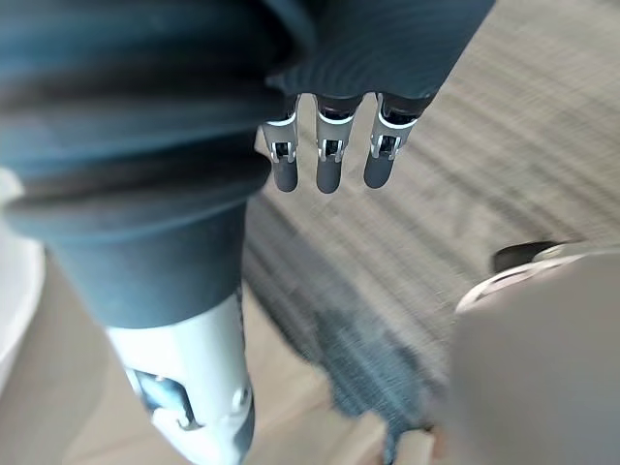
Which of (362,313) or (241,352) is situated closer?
(241,352)

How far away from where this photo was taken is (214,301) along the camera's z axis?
66mm

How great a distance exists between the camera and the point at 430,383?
547mm

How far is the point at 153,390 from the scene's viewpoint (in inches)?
2.73

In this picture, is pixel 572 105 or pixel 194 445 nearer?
pixel 194 445

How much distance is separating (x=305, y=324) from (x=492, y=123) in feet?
1.866

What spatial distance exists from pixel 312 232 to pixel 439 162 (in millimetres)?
309

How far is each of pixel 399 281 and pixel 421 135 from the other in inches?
12.48

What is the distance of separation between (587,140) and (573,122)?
44mm

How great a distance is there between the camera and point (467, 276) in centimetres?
55.0

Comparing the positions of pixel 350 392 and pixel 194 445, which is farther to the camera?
pixel 350 392

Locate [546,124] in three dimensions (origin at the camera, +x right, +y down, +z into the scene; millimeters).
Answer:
(457, -223, 542)

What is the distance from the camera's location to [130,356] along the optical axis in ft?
0.219

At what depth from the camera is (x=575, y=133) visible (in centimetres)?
52.1

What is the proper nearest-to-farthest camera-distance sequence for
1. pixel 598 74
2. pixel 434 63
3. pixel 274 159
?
pixel 434 63 → pixel 274 159 → pixel 598 74

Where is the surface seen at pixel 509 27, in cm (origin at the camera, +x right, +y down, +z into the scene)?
(43.0, -45.0, 59.8)

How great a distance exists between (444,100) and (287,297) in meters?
0.556

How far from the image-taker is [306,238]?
2.305 feet

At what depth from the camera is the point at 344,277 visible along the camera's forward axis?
0.648m

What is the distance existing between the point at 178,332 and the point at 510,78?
2.508 feet

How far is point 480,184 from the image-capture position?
22.39 inches

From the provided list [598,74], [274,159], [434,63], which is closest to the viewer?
[434,63]

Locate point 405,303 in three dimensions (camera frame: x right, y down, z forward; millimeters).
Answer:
(207, 120, 587)
